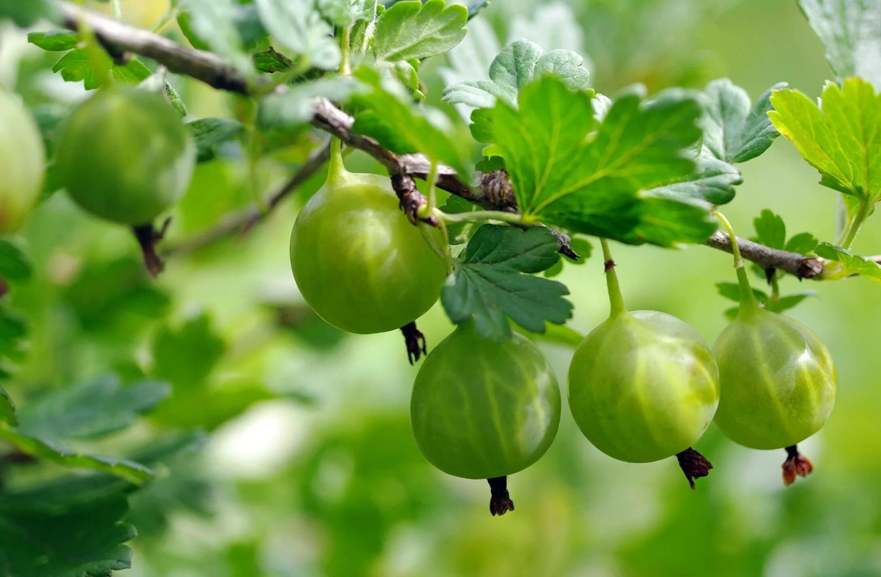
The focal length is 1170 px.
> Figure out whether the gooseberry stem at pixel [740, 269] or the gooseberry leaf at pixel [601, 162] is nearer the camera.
The gooseberry leaf is closer.
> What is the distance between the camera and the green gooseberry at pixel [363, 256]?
6.1 inches from the camera.
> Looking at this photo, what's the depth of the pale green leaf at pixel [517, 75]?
Approximately 7.0 inches.
